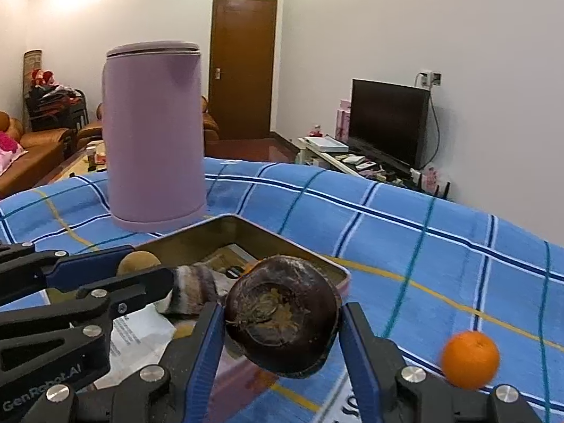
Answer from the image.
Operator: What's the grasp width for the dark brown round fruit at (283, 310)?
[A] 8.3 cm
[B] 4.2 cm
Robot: [B] 4.2 cm
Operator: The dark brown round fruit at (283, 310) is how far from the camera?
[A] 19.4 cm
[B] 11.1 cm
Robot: [B] 11.1 cm
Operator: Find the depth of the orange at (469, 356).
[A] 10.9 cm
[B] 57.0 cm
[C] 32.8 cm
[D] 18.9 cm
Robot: [D] 18.9 cm
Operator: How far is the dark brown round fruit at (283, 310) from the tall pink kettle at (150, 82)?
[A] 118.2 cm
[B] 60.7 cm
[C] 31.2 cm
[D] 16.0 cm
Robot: [C] 31.2 cm
